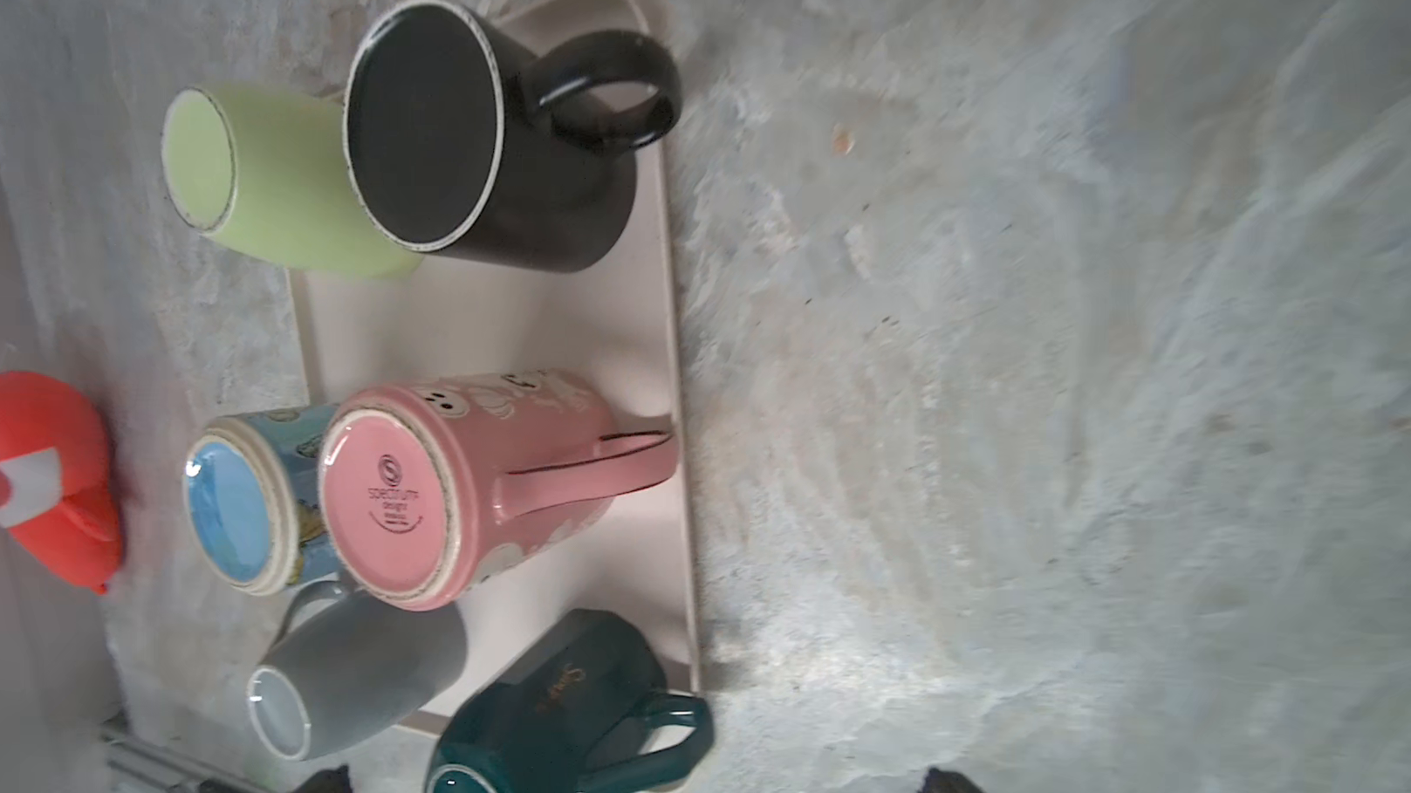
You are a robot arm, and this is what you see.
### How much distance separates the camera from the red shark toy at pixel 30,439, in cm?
about 49.1 cm

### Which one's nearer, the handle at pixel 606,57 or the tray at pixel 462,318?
the handle

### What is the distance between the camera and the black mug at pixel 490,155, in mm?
about 213 mm

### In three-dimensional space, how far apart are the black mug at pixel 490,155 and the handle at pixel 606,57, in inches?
about 2.0 in

